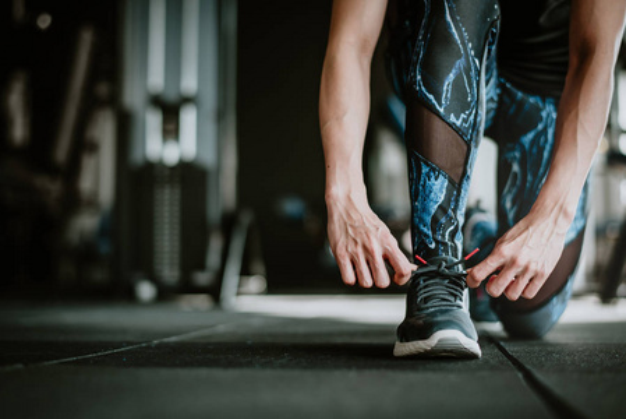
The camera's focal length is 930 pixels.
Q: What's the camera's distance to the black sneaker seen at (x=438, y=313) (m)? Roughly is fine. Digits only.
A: 1.09
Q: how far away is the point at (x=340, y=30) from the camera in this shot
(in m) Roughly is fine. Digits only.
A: 1.20
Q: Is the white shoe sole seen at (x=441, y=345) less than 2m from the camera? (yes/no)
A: Yes
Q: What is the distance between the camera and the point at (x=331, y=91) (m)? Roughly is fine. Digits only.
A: 1.19
